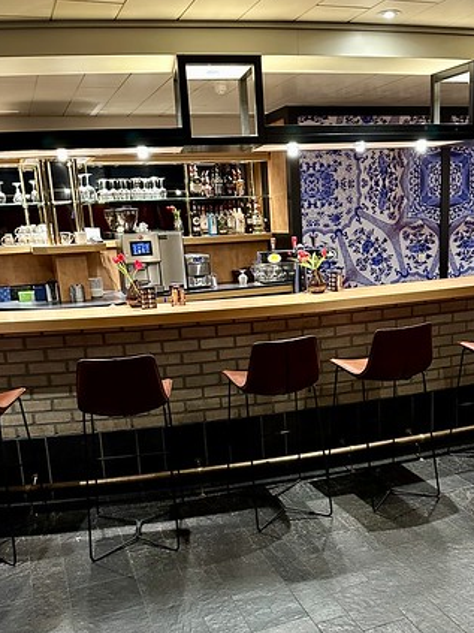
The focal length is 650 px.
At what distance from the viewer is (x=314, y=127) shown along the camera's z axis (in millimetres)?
4376

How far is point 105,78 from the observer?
19.2ft

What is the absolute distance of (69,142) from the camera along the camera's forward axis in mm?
3948

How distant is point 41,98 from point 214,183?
90.9 inches

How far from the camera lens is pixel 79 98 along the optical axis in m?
6.87

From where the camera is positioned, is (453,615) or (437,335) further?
(437,335)

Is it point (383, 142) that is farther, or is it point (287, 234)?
point (287, 234)

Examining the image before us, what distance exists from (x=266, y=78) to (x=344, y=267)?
2.77m

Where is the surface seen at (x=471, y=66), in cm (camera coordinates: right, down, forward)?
(172, -182, 486)

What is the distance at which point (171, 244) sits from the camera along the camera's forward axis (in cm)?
745

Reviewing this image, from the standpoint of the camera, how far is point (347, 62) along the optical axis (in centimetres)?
487

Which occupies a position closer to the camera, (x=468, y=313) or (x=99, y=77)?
(x=468, y=313)

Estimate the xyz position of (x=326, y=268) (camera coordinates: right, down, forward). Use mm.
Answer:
(1107, -581, 8045)

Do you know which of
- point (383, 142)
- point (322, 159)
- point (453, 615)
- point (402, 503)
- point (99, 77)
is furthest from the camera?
point (322, 159)

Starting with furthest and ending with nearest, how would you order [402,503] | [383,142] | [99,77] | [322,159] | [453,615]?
1. [322,159]
2. [99,77]
3. [383,142]
4. [402,503]
5. [453,615]

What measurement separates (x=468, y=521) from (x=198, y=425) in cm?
177

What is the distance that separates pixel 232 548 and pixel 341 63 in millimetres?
3496

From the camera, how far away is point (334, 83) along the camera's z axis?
6353 mm

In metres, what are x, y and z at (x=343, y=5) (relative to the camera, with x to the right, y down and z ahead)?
(0.66, -1.91, 4.19)

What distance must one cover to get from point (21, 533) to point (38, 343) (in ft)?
3.67

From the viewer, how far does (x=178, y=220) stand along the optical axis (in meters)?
8.08

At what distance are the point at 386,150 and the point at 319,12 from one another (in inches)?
156

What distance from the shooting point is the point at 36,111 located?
782cm
